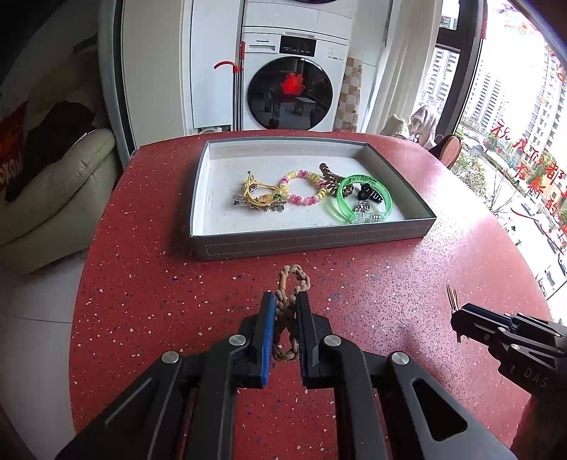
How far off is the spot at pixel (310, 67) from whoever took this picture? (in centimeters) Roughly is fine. 92
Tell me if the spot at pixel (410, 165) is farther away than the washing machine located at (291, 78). No
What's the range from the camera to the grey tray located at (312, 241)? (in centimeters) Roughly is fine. 21
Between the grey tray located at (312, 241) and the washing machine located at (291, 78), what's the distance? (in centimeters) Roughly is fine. 116
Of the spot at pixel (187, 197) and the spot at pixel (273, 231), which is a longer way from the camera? spot at pixel (187, 197)
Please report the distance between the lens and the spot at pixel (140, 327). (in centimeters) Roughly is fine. 15
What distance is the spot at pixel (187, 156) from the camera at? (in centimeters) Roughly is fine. 34
